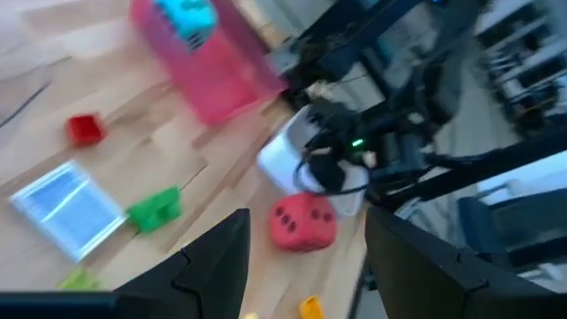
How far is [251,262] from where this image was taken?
0.50 m

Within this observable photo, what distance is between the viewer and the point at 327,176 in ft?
1.68

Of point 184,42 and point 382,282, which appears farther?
point 184,42

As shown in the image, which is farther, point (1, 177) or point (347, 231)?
point (347, 231)

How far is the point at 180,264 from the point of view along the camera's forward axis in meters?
0.07

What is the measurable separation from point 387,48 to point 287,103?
558 mm

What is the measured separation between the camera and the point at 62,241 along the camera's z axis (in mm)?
335

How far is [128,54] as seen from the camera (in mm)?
511

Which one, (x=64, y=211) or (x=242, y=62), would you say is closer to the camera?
(x=64, y=211)

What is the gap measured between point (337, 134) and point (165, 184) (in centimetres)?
26.9

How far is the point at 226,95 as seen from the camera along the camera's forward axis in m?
0.62

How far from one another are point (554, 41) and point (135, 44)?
18.132 feet

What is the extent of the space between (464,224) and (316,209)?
79.72 inches

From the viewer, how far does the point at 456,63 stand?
451 millimetres

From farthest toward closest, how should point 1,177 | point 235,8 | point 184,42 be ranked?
point 235,8 > point 184,42 > point 1,177

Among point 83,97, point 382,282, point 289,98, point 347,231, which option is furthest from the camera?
point 289,98

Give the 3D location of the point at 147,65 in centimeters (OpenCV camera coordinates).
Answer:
(-21.4, -14.8, 52.6)

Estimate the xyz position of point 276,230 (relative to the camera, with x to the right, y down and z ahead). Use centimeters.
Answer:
(-1.1, 11.5, 54.3)

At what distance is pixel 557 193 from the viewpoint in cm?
225.2

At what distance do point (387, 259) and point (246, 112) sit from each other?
57.0 cm

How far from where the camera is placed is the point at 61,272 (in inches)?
13.31

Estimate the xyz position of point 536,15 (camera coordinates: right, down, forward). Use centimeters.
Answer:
(330.3, -188.4, 436.8)

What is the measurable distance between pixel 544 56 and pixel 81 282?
572.0cm
